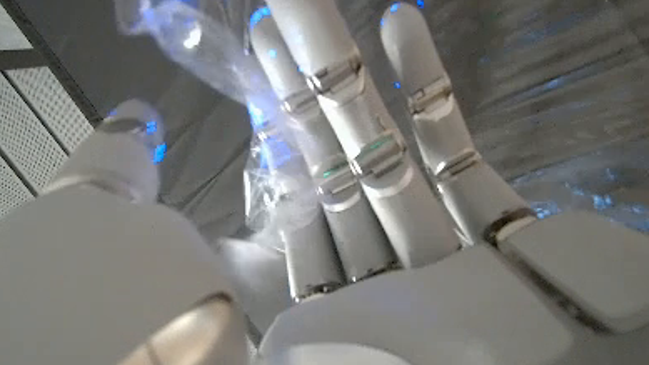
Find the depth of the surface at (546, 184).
53.6 cm
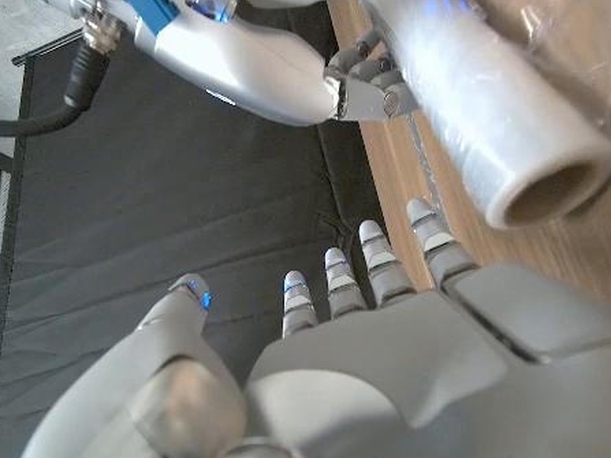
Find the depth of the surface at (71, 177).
71.3 cm
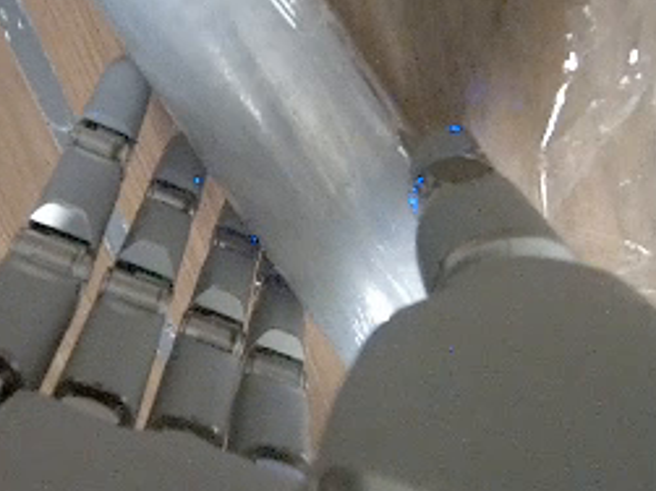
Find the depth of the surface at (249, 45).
11.4 cm
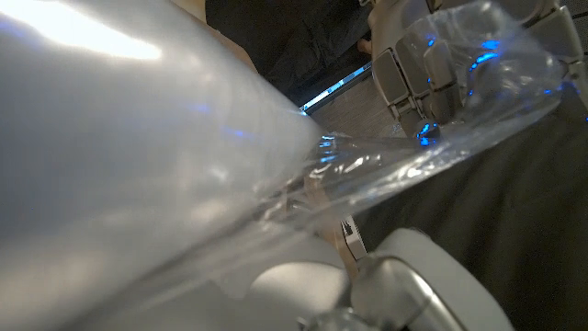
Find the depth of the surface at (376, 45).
20.3 cm
